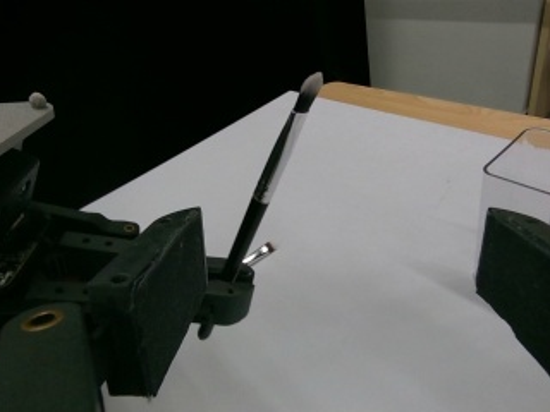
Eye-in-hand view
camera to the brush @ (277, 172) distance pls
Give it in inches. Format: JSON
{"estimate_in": 5.4}
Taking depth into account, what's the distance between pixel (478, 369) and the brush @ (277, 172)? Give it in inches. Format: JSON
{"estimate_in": 7.4}
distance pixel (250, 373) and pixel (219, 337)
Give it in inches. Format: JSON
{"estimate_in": 1.7}
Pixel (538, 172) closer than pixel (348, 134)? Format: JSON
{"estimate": true}
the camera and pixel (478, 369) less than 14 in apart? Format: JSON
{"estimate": true}
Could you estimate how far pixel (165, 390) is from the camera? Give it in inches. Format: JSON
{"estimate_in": 10.6}
